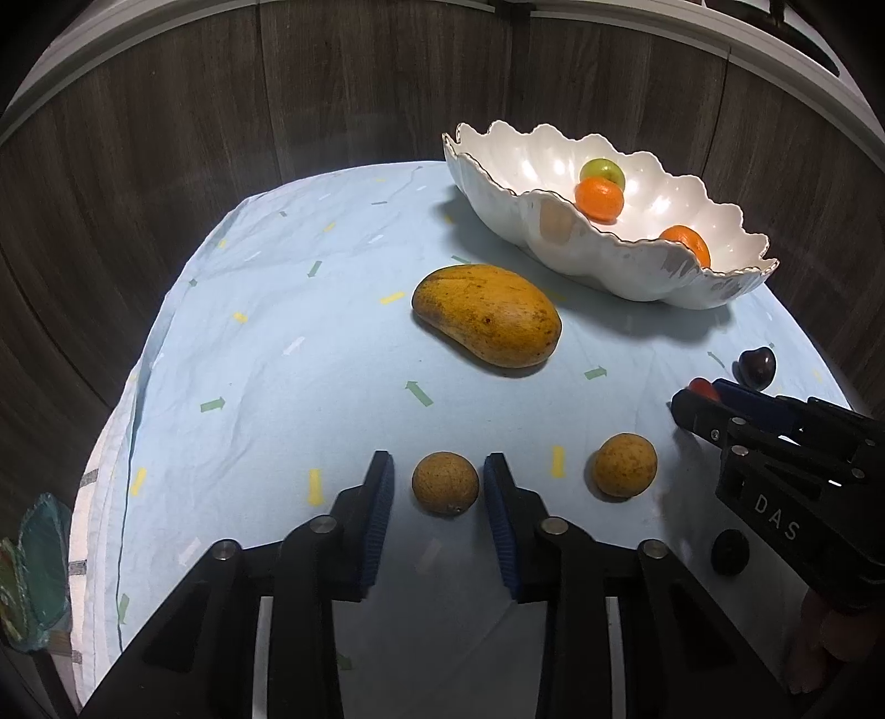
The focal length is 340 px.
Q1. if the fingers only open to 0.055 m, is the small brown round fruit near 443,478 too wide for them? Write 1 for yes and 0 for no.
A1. 0

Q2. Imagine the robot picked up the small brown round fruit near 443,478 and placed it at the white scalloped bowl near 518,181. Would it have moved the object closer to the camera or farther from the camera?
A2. farther

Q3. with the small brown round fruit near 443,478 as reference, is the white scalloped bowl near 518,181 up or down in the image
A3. up

